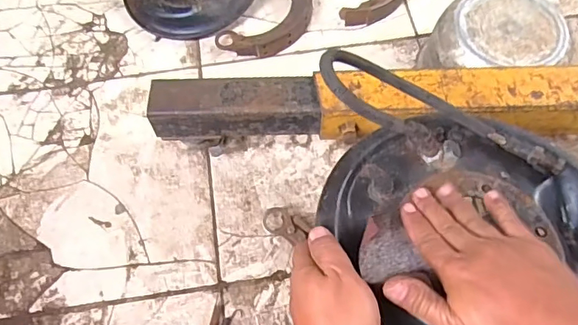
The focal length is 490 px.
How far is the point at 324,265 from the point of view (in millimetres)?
365

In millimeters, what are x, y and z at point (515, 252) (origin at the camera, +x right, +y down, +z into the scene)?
(159, 63, 348)

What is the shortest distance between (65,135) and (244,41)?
34.9 centimetres

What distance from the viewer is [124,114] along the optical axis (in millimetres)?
840

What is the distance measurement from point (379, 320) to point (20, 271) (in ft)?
1.983

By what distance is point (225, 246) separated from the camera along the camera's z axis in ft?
2.414

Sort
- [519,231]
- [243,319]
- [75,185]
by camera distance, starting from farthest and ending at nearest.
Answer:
[75,185] → [243,319] → [519,231]

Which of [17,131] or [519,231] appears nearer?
[519,231]

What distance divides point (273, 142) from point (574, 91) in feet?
1.439

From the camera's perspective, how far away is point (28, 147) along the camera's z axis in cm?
81.6

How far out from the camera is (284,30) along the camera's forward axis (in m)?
0.893

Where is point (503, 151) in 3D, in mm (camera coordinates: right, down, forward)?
(206, -10, 477)

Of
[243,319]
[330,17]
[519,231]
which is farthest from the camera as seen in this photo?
[330,17]

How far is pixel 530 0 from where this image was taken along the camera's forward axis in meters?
0.777

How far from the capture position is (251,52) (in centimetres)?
87.2

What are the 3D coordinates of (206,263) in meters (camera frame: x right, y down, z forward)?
(-0.124, 0.151, 0.725)

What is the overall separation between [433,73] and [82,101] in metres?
0.590

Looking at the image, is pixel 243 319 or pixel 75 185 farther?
pixel 75 185

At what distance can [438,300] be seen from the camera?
0.348 m

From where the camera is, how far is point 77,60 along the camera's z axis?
2.940ft

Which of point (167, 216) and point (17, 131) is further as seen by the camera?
point (17, 131)

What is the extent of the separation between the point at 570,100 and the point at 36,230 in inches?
31.12

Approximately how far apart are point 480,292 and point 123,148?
0.633 m
